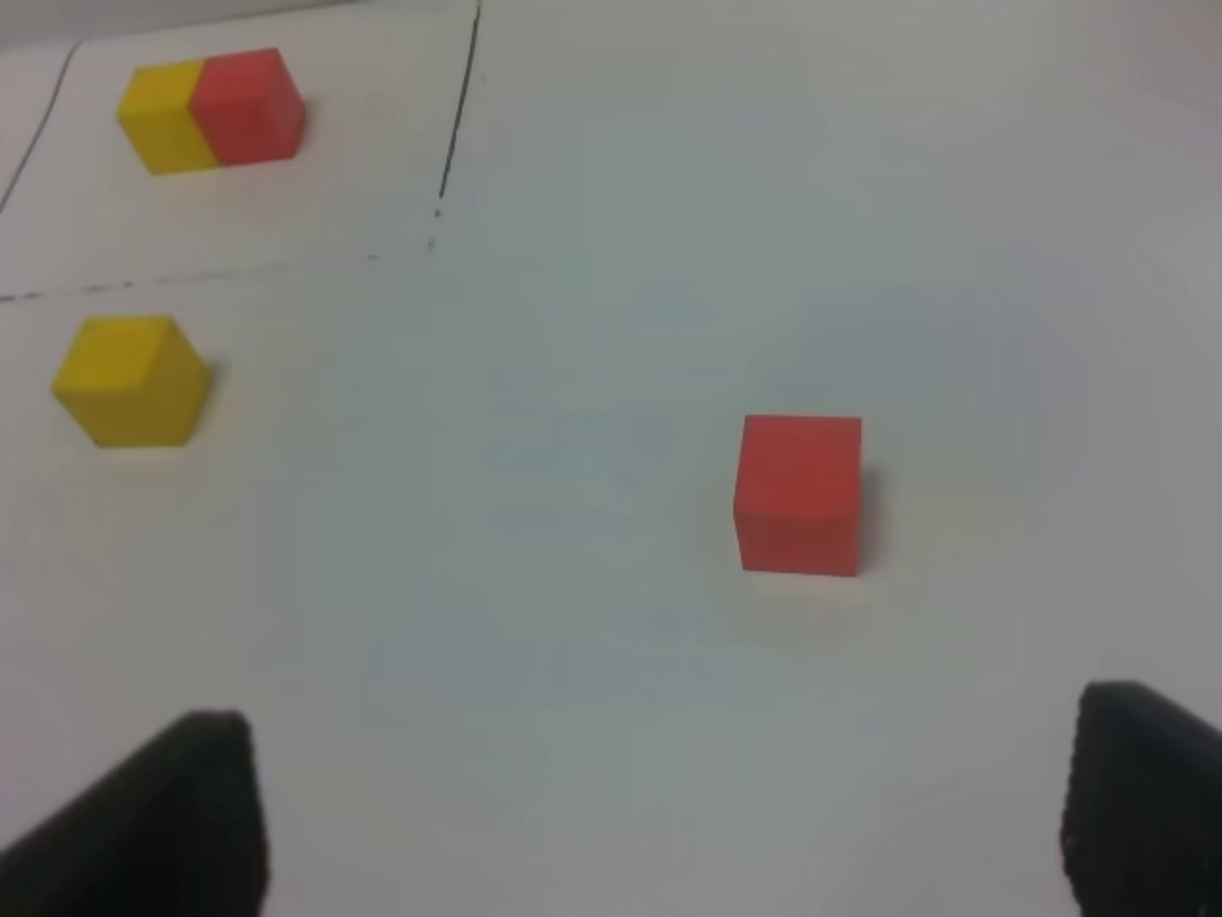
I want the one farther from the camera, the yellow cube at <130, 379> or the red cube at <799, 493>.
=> The yellow cube.
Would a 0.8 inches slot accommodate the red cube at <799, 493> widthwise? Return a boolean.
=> False
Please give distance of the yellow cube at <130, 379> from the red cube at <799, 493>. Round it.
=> 27 centimeters.
